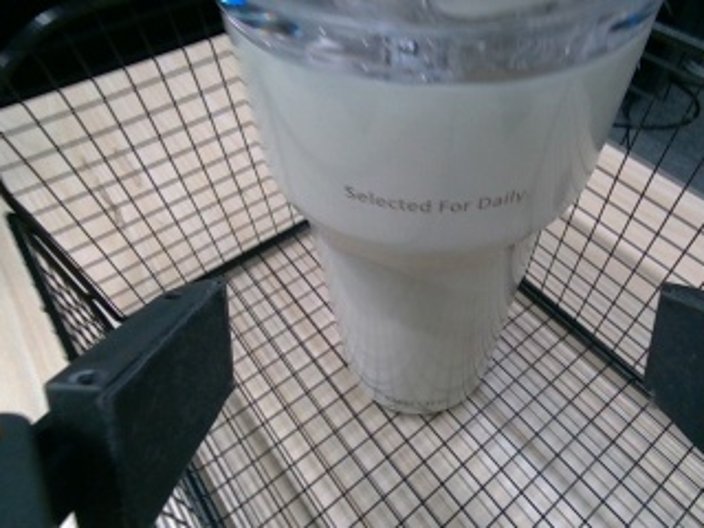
### How far off is point [355, 302] from whoever took this picture?
A) 30 centimeters
B) 9 centimeters
C) 17 centimeters
D) 55 centimeters
C)

### How far off is point [460, 155] from whoever took this picture?
A) 3 centimeters
B) 5 centimeters
C) 9 centimeters
D) 7 centimeters
C)

### How far off is point [603, 113] from whoever took this picture?
A) 17 centimeters
B) 10 centimeters
C) 29 centimeters
D) 6 centimeters
B)

### How far off is point [628, 379] from whoever took this picture?
A) 25 centimeters
B) 43 centimeters
A)

